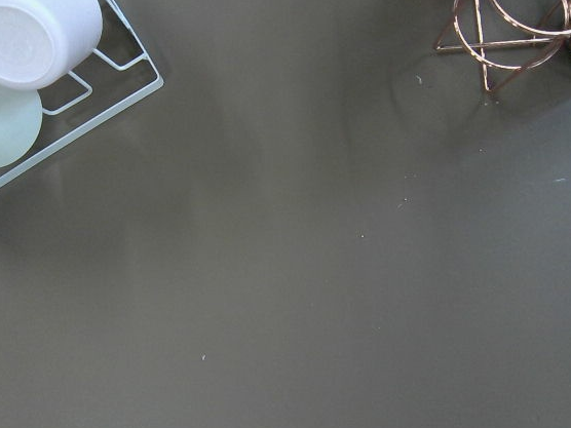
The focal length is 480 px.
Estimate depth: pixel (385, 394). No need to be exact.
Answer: It's roughly 0.40m from the lens.
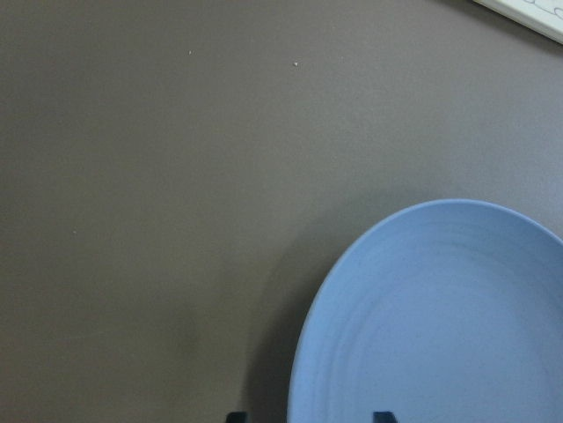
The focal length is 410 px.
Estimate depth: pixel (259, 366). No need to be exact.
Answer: It's roughly 0.20m from the lens.
